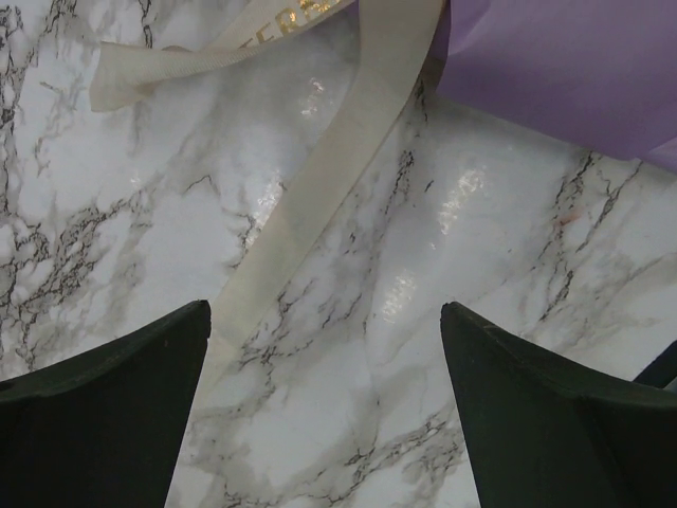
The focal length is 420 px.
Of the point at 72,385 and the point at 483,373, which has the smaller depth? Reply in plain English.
Comparing the point at 72,385 with the point at 483,373, the nearer to the camera is the point at 72,385.

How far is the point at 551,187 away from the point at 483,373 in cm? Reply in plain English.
From the point at 551,187 to the point at 483,373 it is 12.0 cm.

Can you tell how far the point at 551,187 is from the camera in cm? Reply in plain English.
Relative to the camera, the point at 551,187 sits at a depth of 18.9 cm.

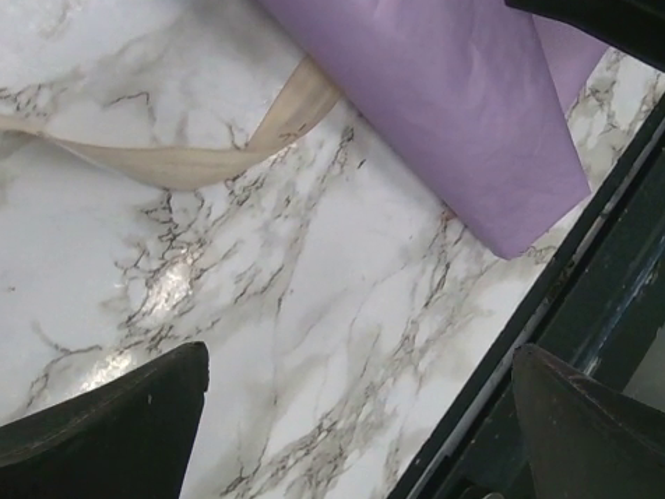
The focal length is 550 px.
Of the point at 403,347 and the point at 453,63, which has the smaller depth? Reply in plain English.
Comparing the point at 403,347 with the point at 453,63, the nearer to the camera is the point at 453,63.

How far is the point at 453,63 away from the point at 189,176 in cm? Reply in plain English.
From the point at 453,63 to the point at 189,176 it is 12.3 cm.

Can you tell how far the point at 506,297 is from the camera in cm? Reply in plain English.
Relative to the camera, the point at 506,297 sits at a depth of 35.1 cm.

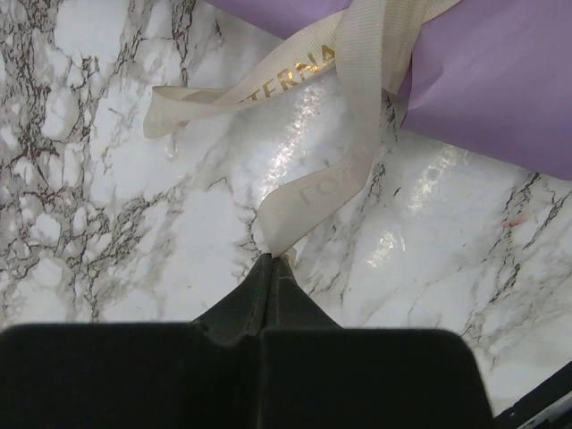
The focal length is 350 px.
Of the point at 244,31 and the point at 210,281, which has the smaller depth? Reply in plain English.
Comparing the point at 244,31 with the point at 210,281, the nearer to the camera is the point at 244,31.

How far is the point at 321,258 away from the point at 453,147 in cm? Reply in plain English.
From the point at 321,258 to the point at 453,147 it is 10.2 cm.

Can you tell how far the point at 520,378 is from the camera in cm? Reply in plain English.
Relative to the camera, the point at 520,378 sits at a depth of 23.5 cm.

